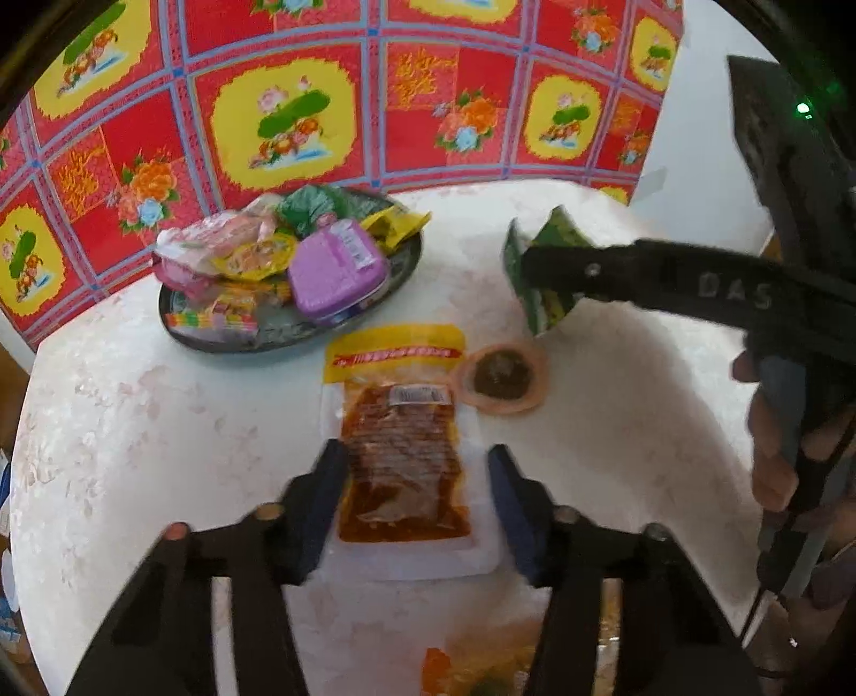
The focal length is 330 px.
Query: Is the width of the purple box near (337, 269) shorter than 100 millimeters? Write 1 for yes and 0 for no.
Result: 1
Query: Relative to the dark plate near (283, 327), how far left/right, up/down and forward/back is the purple box near (337, 269), using the camera's directions? Use millimeters.
Result: 31 millimeters right; 26 millimeters up; 12 millimeters back
